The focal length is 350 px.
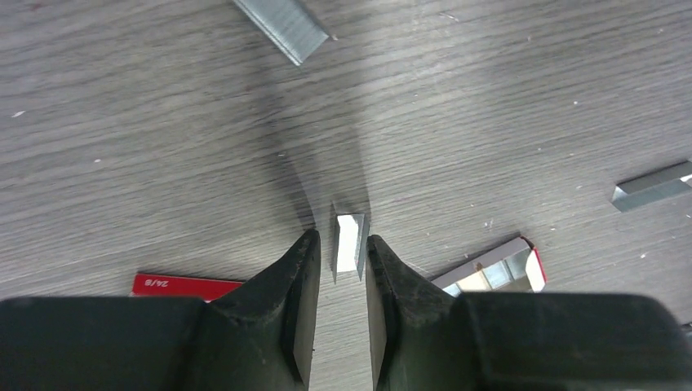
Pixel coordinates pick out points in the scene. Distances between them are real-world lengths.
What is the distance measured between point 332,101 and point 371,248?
5.0 cm

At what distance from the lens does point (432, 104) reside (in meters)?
0.123

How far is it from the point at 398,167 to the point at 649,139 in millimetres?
116

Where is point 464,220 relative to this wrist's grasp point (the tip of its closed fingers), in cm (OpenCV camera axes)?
(5.8, -0.7, 1.5)

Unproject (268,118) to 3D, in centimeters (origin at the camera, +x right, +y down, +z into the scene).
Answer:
(-2.5, -2.6, 11.5)

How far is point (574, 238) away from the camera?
19.1 centimetres

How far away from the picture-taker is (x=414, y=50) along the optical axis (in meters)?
0.110

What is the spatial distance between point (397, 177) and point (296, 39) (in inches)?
2.56

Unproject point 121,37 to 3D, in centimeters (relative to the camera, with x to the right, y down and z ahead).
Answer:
(-6.0, -4.3, 9.2)

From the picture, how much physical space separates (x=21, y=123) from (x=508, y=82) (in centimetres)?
15.4

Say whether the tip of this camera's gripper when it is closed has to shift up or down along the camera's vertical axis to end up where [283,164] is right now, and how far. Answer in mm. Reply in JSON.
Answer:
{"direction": "up", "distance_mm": 30}

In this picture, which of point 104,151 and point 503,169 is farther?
point 503,169

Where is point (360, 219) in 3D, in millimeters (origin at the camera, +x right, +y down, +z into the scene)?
(6, 9, 150)

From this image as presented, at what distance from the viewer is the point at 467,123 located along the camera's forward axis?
0.131 metres

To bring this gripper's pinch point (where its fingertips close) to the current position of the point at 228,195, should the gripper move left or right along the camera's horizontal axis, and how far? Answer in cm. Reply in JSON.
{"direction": "left", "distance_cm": 4.1}

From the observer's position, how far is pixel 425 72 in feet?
0.377

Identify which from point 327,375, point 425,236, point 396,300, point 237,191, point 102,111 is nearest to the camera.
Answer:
point 396,300

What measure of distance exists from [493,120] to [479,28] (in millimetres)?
36

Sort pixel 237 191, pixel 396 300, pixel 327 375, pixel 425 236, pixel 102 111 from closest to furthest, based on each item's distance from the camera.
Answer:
pixel 396 300 < pixel 102 111 < pixel 237 191 < pixel 425 236 < pixel 327 375

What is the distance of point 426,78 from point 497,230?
3.67 inches

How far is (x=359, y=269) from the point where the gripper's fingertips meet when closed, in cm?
2.8

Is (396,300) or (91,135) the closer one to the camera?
(396,300)

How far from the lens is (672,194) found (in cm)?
17.2

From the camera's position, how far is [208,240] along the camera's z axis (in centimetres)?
14.2

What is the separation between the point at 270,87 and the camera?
4.27 inches

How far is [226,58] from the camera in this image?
0.101m

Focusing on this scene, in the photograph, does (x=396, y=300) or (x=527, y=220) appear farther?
(x=527, y=220)
